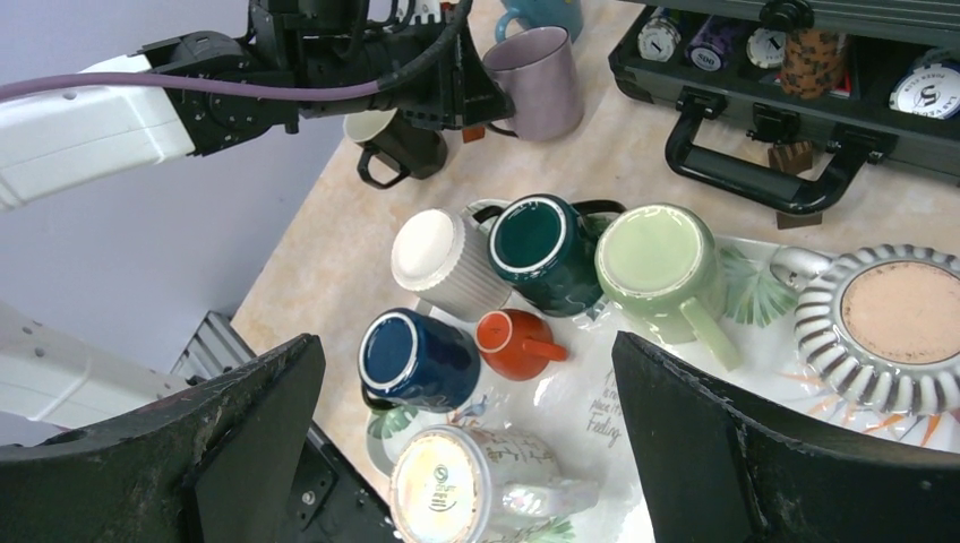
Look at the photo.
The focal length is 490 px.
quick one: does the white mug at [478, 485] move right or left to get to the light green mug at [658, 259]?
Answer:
right
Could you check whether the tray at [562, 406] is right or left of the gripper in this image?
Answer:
right
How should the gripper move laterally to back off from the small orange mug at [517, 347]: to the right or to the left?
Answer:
left
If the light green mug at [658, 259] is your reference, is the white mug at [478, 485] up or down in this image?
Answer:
down
